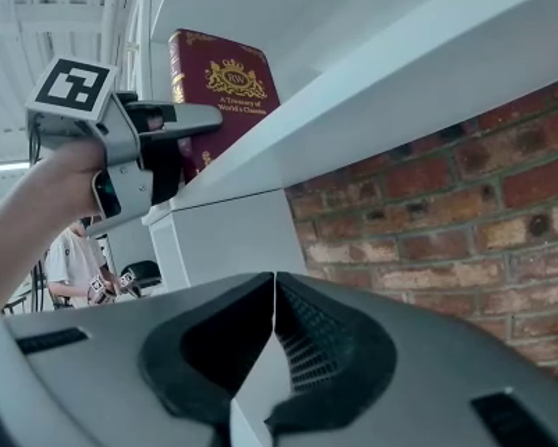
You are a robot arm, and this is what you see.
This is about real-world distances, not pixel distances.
> Now find how far the point at [135, 252] is from the point at [194, 82]. Tell me briefly.
Approximately 2501 mm.
> Where in the image do you see a book, and how far from the camera (in millimeters)?
[233, 82], 243 mm
